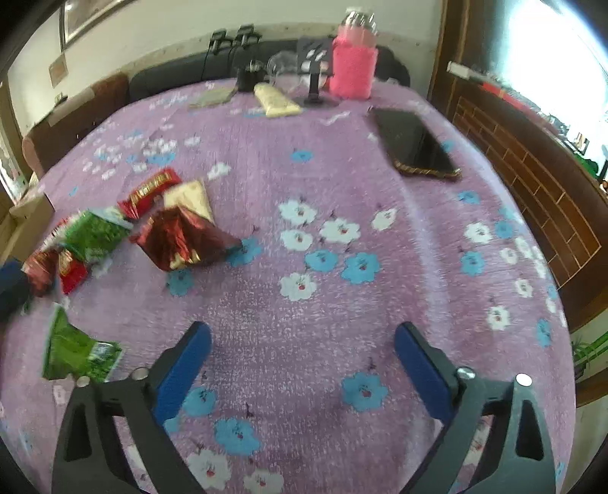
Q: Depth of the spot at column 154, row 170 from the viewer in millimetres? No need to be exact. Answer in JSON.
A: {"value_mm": 216}
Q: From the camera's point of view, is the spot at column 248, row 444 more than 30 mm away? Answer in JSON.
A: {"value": true}
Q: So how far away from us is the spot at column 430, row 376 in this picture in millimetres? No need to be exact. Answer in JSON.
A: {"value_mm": 69}
